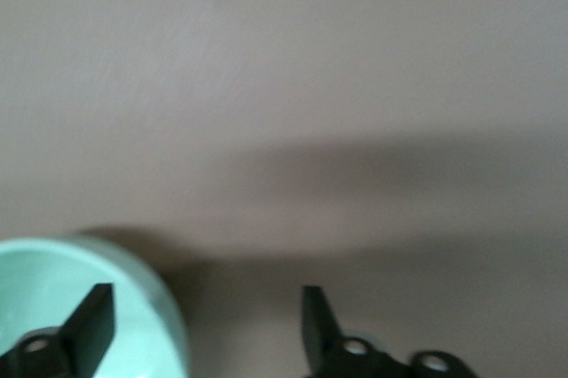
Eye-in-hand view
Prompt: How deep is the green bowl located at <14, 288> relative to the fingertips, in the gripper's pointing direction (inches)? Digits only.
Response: 2.2

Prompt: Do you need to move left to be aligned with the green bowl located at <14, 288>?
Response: yes

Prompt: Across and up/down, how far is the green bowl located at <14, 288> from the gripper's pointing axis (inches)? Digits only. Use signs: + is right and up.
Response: (-4.4, -0.8)

